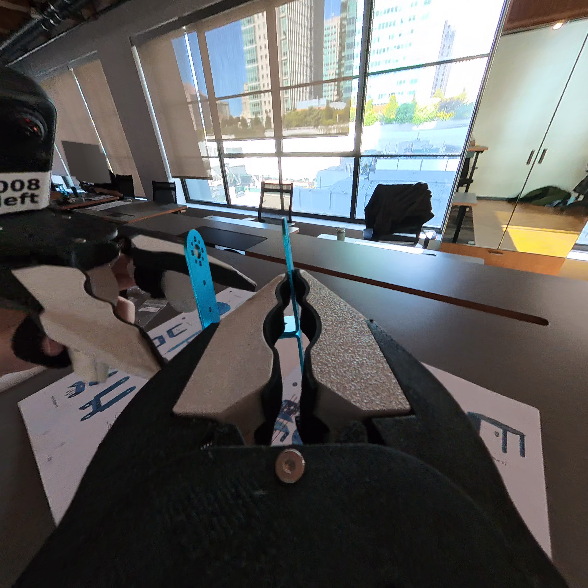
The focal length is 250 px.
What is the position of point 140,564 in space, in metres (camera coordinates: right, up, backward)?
(-0.024, -0.042, -0.039)

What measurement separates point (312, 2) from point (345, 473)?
13.707ft

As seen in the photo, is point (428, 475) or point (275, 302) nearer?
point (428, 475)

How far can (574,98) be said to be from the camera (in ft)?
5.627

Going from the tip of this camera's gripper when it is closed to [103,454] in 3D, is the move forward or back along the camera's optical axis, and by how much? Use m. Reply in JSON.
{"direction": "back", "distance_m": 0.097}

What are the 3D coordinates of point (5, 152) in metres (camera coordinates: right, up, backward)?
(-0.160, 0.078, -0.137)

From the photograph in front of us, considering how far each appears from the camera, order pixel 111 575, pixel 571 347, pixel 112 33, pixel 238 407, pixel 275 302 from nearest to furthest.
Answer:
pixel 111 575 → pixel 238 407 → pixel 275 302 → pixel 571 347 → pixel 112 33

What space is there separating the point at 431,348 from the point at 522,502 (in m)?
0.148

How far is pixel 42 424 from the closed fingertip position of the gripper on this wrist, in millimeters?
280

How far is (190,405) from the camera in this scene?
6.6cm

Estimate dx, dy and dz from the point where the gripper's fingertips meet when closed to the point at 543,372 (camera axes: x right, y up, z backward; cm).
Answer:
(26.1, -9.5, -10.4)

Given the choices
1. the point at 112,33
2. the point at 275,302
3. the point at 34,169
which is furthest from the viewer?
the point at 112,33

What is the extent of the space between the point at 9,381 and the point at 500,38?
9.999ft

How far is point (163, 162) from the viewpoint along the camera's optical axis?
462.9 cm

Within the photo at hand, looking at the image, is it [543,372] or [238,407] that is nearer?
[238,407]

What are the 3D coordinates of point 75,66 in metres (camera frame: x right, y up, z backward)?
(-4.190, 4.366, -4.730)

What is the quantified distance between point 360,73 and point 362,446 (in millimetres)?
3772

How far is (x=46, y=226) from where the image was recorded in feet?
0.541

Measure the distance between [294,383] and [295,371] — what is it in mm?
16

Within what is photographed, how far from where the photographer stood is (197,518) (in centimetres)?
4.3

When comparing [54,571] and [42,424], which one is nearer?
[54,571]

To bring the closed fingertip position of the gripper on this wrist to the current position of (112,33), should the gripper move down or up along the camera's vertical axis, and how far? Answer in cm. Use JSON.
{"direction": "up", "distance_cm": 405.3}

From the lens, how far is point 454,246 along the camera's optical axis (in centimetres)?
249.8

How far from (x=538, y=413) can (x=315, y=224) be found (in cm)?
357.4

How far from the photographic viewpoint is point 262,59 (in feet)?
10.589

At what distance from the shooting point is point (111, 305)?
128 millimetres

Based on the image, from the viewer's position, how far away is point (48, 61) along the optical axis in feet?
15.836
